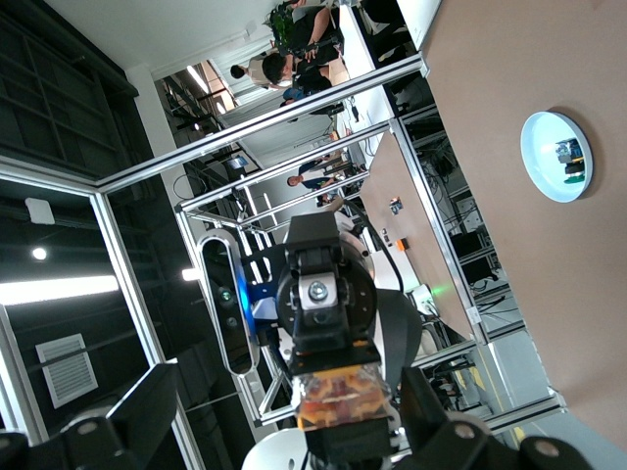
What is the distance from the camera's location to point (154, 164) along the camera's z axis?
127.1cm

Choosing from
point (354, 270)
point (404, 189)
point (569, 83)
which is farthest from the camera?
point (404, 189)

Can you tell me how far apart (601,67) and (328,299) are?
0.659 metres

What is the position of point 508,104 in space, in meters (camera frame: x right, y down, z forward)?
(0.434, -0.298, 0.847)

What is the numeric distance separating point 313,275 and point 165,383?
75mm

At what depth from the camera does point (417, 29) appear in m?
1.165

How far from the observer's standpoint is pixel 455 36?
0.967 meters

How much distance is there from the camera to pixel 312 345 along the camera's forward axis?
149 mm

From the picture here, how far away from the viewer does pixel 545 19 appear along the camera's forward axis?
0.648m

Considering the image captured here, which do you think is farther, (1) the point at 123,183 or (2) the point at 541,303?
(1) the point at 123,183

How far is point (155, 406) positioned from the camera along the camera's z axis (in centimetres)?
12.9

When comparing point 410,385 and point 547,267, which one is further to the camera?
point 547,267

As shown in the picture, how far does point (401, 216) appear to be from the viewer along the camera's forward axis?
2576 millimetres

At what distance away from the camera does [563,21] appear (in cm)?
61.2

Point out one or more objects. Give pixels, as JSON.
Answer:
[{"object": "switch", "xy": [403, 244]}]

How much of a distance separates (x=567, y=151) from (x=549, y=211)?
20.5 cm

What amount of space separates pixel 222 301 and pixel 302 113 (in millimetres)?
1076

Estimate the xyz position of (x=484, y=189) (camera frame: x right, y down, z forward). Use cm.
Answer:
(50.6, -14.2, 113.5)
